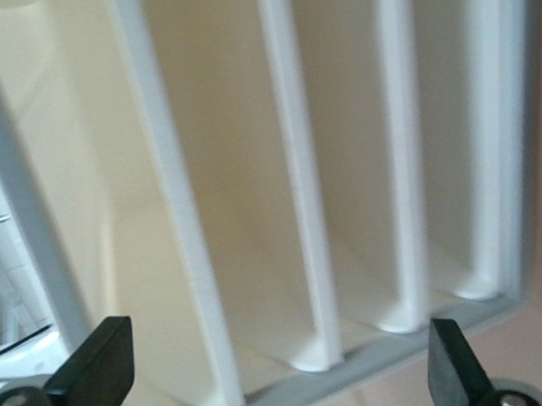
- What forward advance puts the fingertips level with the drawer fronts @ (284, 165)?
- approx. 11.4 centimeters
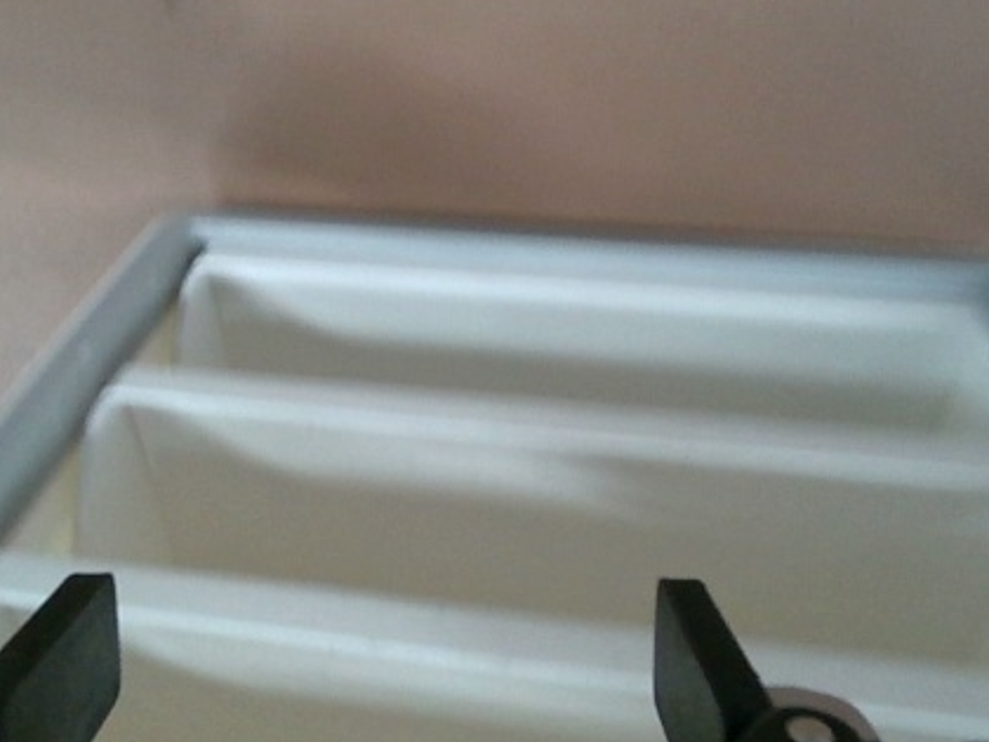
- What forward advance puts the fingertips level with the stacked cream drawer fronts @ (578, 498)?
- approx. 8.1 centimeters
